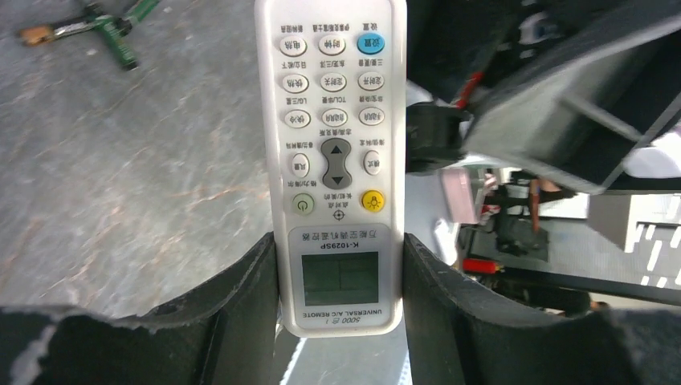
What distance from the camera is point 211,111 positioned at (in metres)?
0.309

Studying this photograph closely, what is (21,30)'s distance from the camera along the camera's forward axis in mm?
200

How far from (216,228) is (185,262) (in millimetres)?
40

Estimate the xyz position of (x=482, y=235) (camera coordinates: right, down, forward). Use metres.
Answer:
(1.589, 0.489, 4.045)

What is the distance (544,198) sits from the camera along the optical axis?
326.1 centimetres

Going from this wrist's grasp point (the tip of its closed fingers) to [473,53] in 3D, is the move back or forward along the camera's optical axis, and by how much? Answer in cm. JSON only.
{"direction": "forward", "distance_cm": 2.3}

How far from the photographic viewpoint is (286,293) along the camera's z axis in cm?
12.9

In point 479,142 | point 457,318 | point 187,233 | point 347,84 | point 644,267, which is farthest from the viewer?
point 644,267

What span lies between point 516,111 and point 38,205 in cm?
26.3

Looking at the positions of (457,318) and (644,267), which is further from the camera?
(644,267)

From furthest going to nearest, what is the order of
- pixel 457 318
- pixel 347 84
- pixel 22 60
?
pixel 22 60
pixel 347 84
pixel 457 318

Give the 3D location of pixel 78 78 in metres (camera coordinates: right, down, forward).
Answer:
(-0.175, -0.075, 0.224)

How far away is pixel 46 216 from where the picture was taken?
0.214m

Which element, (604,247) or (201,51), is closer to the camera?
(201,51)

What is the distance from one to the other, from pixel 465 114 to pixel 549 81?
1.140 ft

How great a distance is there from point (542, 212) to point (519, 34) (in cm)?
409.5

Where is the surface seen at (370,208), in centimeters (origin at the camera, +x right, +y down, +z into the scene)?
(0.9, 0.5, 12.6)

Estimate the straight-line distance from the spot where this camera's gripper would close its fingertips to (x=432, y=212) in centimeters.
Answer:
68.6

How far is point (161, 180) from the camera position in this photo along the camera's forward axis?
274mm

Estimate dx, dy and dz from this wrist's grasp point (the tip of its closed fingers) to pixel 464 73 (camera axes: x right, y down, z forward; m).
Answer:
(0.062, -0.079, 0.026)

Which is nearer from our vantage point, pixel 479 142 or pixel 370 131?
pixel 479 142

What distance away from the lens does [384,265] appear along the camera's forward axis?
131mm

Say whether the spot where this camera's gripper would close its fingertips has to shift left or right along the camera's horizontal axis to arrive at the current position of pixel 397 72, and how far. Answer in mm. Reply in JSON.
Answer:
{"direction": "right", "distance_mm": 19}

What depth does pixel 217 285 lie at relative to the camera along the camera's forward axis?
0.088 metres

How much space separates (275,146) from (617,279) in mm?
4653

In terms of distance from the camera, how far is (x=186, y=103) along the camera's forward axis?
11.38 inches

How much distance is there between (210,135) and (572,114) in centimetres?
27.9
